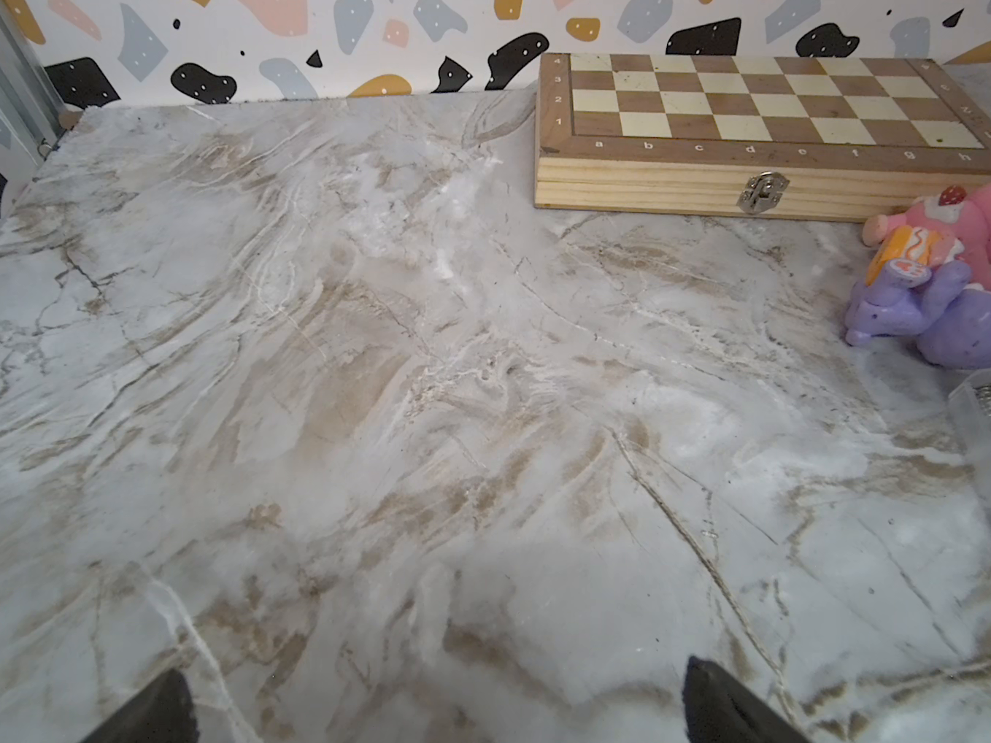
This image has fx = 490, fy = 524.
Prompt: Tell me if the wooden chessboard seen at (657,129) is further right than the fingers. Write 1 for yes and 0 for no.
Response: 1

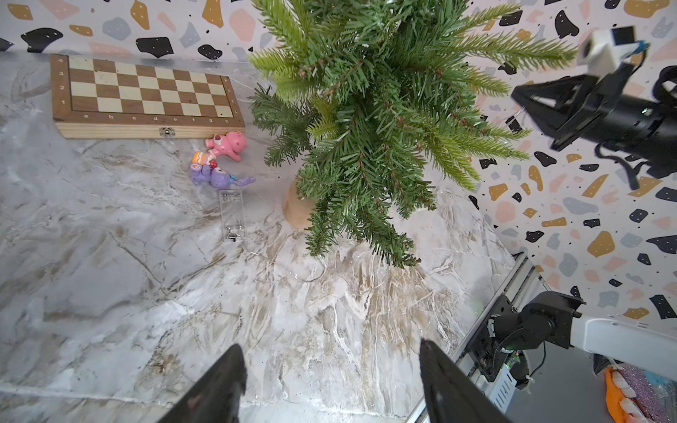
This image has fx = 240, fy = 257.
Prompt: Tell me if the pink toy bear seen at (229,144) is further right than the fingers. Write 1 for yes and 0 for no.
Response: 0

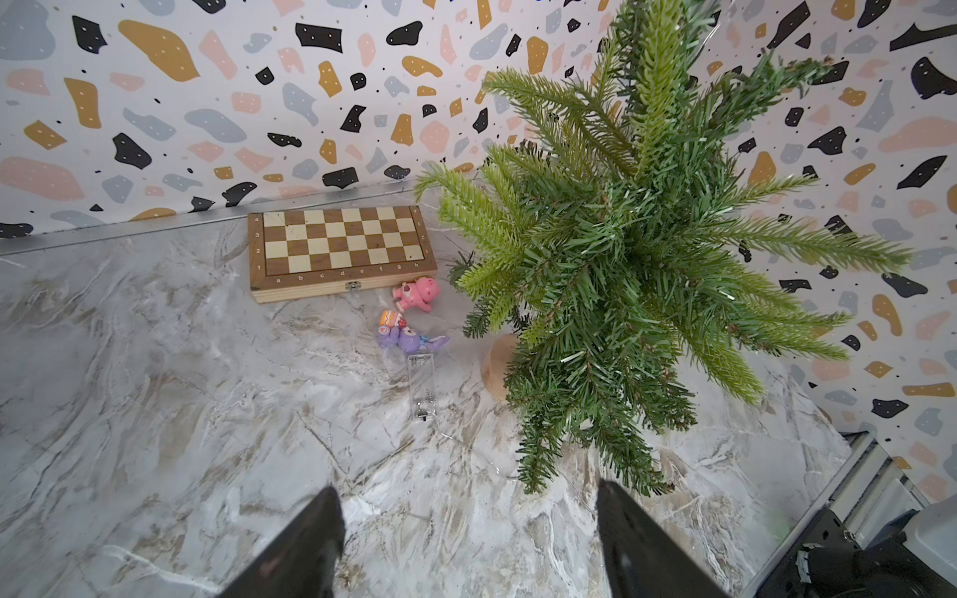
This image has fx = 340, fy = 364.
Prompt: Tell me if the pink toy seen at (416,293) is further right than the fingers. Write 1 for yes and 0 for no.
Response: 0

